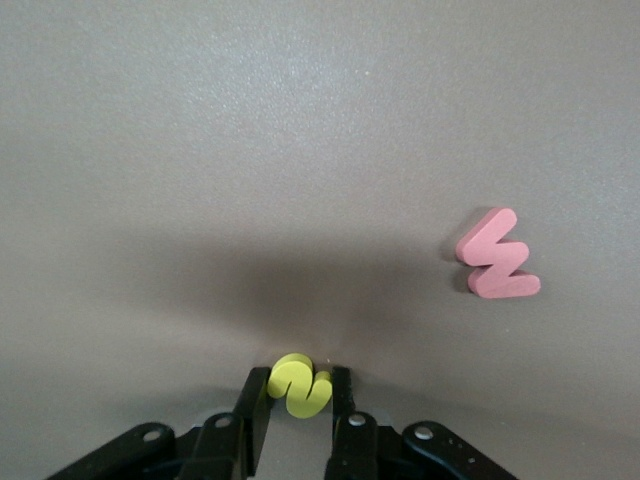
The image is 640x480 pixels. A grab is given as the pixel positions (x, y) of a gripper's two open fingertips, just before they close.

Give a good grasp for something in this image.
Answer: [[434, 281], [543, 232]]

